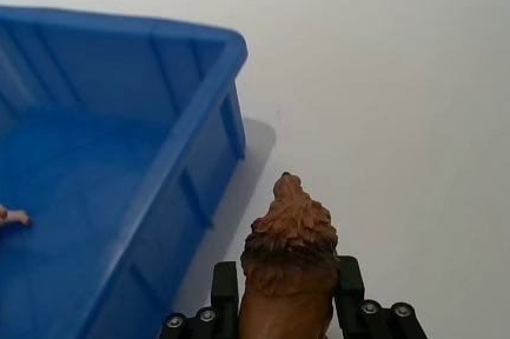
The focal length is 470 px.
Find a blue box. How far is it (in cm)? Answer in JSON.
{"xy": [98, 123], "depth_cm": 29.3}
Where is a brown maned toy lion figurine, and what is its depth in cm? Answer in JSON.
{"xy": [289, 258], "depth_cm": 15.7}
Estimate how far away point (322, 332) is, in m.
0.158
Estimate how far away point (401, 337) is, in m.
0.141
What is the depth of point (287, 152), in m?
0.269
